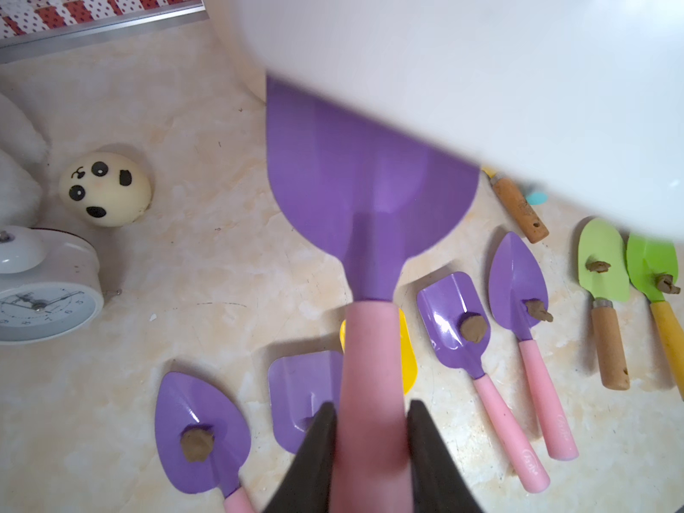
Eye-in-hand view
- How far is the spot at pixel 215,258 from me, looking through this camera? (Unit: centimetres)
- The spot at pixel 215,258 sits about 31.7 cm away.
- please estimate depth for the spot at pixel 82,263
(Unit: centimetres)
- It's roughly 26.2 cm from the lens.
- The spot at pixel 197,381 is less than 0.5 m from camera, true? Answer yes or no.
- Yes.
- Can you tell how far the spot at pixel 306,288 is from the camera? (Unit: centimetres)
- I'd estimate 31.3 cm.
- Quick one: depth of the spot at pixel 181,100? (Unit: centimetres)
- I'd say 35.5 cm.
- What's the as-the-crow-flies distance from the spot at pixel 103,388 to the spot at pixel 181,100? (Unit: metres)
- That's roughly 0.293 m.
